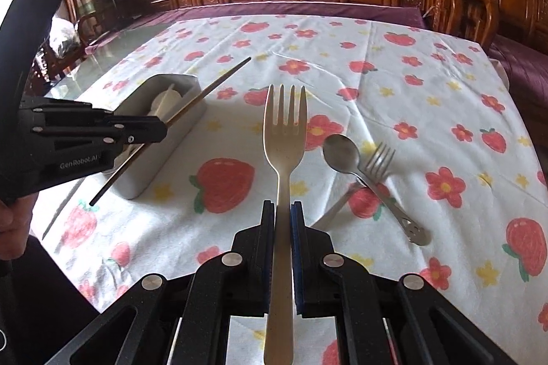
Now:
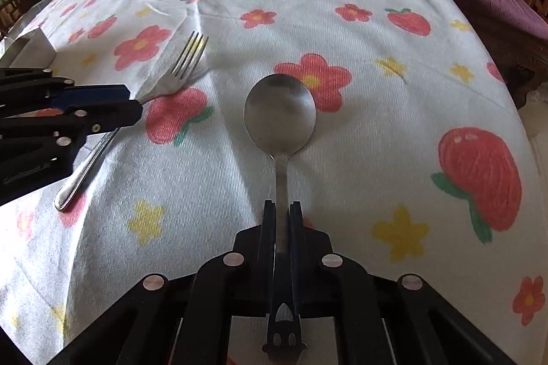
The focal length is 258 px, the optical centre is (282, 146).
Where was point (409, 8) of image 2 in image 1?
[494, 128]
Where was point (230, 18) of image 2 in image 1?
[386, 127]
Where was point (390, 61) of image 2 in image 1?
[485, 175]
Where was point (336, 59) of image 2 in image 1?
[457, 172]
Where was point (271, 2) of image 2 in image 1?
[410, 116]
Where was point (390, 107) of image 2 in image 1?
[484, 206]
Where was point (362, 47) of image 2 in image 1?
[469, 164]
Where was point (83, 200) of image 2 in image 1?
hidden
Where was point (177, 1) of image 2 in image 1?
[332, 93]
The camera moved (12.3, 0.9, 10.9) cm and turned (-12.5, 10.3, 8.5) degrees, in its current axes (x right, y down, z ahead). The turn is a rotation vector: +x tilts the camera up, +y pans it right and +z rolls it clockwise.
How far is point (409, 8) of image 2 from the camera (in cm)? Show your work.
Same point in image 1: (494, 128)
Lens distortion: too large to triangulate
Depth by eye ≈ 23.3 cm
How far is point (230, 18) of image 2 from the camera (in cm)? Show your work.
Same point in image 1: (386, 127)
Lens distortion: too large to triangulate
Depth by eye ≈ 22.8 cm
